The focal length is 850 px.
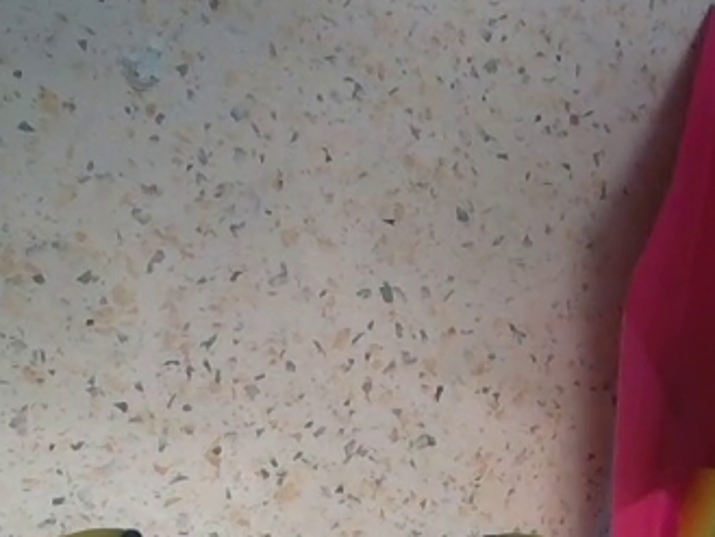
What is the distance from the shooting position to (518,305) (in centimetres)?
21.3

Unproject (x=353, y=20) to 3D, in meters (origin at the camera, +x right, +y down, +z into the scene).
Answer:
(-0.001, -0.052, 0.179)

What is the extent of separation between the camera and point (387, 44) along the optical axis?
0.604 feet

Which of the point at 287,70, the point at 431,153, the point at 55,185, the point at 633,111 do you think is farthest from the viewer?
the point at 633,111

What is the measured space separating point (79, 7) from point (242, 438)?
0.301ft

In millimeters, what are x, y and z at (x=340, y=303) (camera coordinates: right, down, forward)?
(-4, 8, 187)

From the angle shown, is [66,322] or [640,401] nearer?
[66,322]

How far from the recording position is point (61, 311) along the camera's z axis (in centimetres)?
15.6

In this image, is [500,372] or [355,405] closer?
[355,405]

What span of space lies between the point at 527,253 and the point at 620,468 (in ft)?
0.226

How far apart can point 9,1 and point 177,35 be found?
3.1 cm

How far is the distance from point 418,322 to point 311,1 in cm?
7.6

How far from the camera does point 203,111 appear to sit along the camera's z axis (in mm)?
165

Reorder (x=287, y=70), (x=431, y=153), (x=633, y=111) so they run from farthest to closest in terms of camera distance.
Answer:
(x=633, y=111) → (x=431, y=153) → (x=287, y=70)

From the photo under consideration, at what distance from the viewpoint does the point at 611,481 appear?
0.239 meters

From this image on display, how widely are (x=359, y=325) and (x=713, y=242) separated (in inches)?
4.22

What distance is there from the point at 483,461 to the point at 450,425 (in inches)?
0.60

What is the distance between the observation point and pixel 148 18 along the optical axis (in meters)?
0.157

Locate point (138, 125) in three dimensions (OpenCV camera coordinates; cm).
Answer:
(-4.2, -2.7, 15.8)

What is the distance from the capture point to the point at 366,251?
188mm

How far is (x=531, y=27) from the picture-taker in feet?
0.668

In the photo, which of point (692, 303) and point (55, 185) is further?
point (692, 303)

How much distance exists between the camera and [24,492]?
157 millimetres
